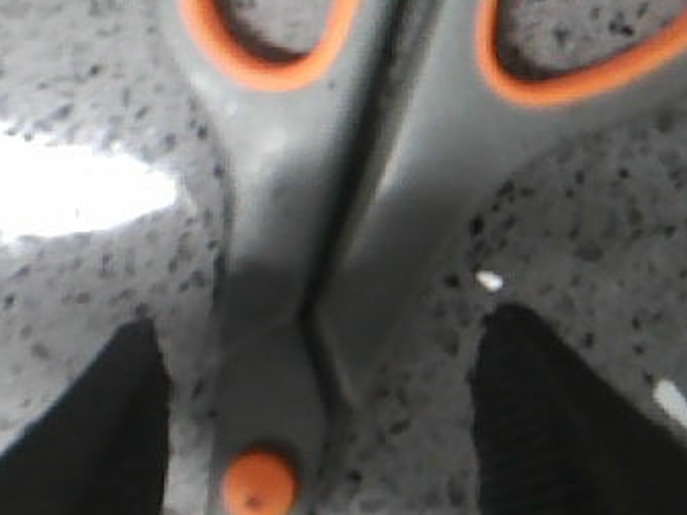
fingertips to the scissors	2.6 cm
